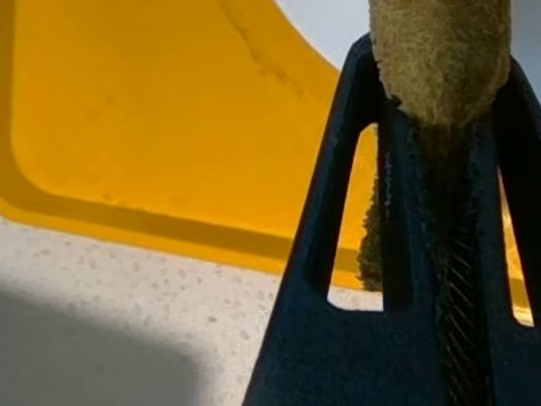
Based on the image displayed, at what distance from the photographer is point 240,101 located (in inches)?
13.51

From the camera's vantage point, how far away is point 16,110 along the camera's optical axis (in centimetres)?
38.6

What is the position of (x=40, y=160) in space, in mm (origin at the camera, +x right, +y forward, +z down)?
(-99, 386, -20)

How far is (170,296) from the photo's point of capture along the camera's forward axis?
0.377 meters

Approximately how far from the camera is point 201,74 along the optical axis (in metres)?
0.348

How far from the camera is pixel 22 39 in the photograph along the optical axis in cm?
37.8

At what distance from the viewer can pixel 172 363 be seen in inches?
15.11

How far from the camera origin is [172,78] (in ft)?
1.158

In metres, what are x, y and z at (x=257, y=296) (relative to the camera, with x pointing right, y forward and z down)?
(-0.004, 0.360, 0.037)

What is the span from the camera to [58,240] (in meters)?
0.394

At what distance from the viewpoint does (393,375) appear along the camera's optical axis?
82 mm
